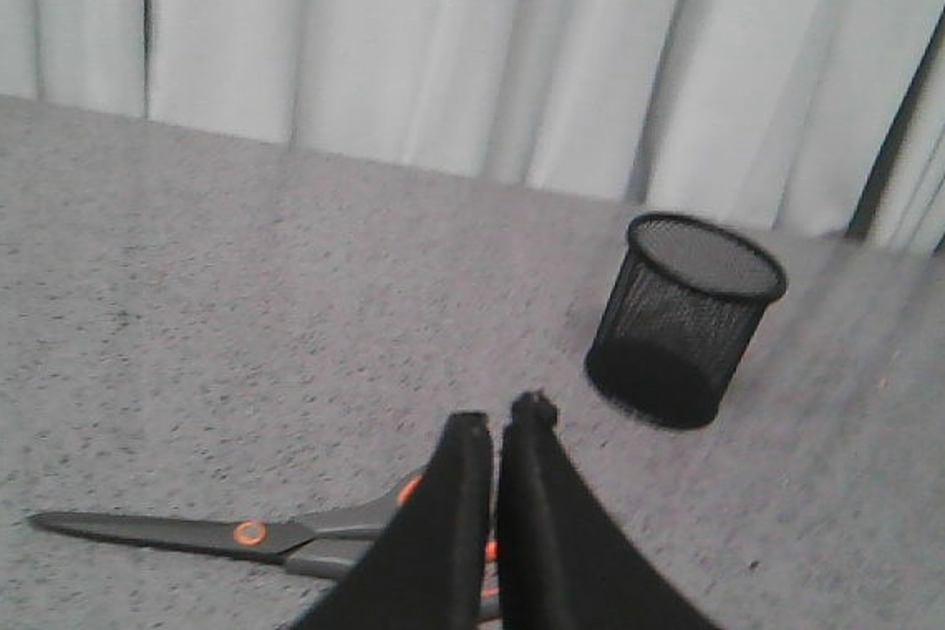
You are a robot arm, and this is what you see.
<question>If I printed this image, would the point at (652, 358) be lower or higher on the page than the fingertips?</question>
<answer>higher</answer>
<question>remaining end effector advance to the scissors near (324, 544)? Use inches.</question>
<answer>6.5 inches</answer>
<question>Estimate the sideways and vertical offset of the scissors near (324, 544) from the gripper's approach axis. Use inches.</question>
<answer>2.6 inches to the left, then 6.1 inches down</answer>
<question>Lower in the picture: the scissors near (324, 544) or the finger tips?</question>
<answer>the scissors near (324, 544)</answer>
